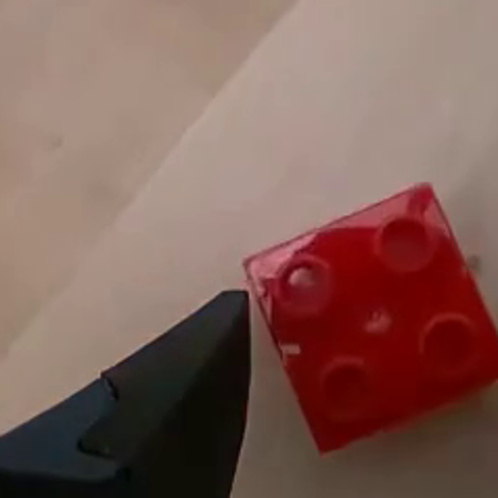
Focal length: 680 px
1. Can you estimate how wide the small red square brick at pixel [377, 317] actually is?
approx. 31 mm
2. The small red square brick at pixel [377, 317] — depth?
approx. 99 mm
